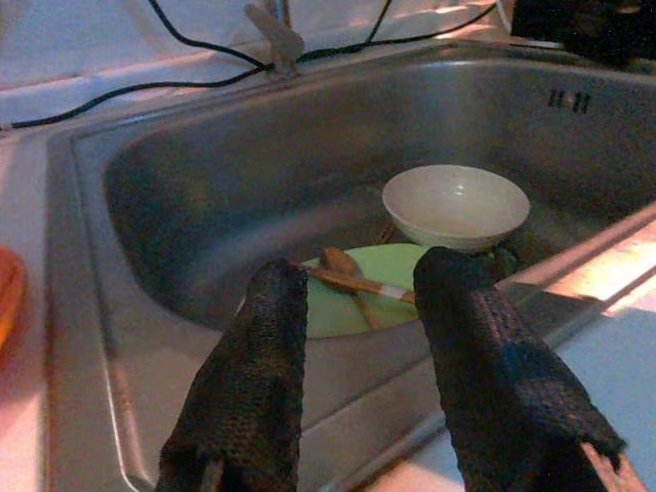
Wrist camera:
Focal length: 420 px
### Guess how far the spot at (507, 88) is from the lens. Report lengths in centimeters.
49.0 cm

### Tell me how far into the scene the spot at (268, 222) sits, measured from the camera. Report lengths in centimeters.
49.5 cm

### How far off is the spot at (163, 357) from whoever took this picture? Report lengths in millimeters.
151 mm

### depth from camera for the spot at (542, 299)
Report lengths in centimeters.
15.7 cm

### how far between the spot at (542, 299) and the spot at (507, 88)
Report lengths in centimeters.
41.7 cm

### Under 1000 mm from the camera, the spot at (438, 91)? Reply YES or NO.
YES

